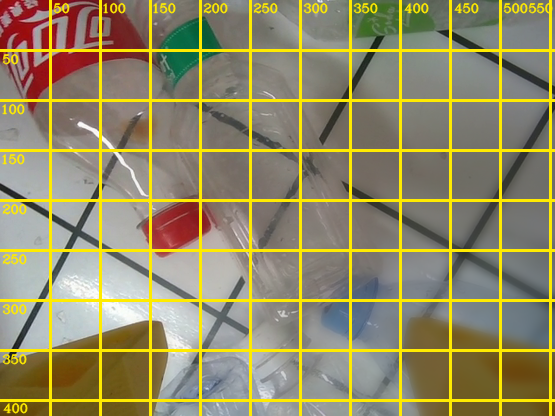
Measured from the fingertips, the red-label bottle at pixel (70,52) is 13.6 centimeters away.
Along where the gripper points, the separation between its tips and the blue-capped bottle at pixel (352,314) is 4.5 centimeters.
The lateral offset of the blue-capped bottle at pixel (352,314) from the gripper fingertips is 3.0 centimeters to the right.
